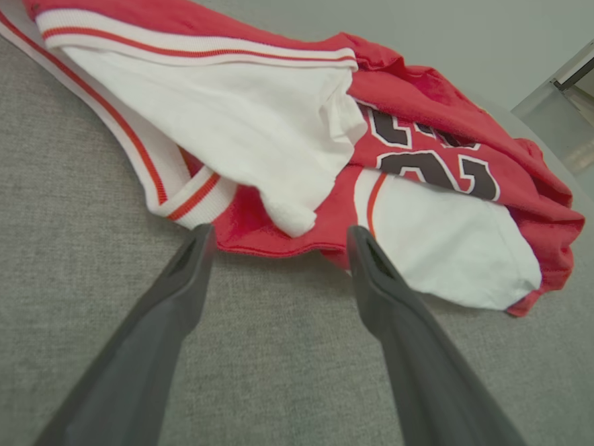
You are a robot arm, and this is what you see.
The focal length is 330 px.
the spot at <582, 157> depth estimate = 261.5 cm.
sensor-to-spot at <345, 381> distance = 13.8 cm.
more remote of the spot at <153, 394> and the spot at <388, 130> = The spot at <388, 130>.
estimated depth of the spot at <473, 319> = 19.6 cm.
estimated 3D distance, the spot at <202, 36> to the spot at <473, 319> = 21.3 cm.
distance from camera to the spot at <202, 36> = 15.9 cm.
camera range to the spot at <300, 428> = 12.1 cm.
